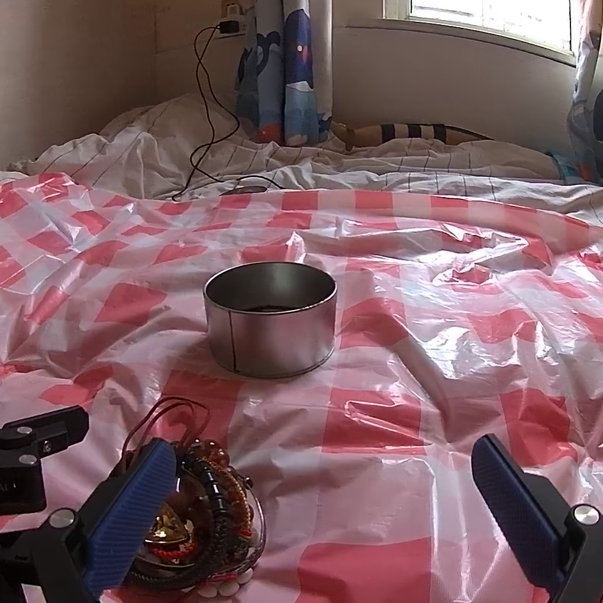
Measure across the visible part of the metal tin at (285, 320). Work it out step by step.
True size ≈ 9.0 cm
Endpoints: (207, 320), (335, 320)
Size in pixels = 335 - 207 = 128 px
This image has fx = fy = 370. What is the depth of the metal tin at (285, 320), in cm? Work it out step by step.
Depth = focal length × true size / size in pixels = 370 × 9.0 / 128 = 26.0 cm
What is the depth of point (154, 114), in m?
0.69
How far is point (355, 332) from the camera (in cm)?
29.7
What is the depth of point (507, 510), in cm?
8.1
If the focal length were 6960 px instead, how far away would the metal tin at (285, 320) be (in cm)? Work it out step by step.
Depth = focal length × true size / size in pixels = 6960 × 9.0 / 128 = 489.4 cm
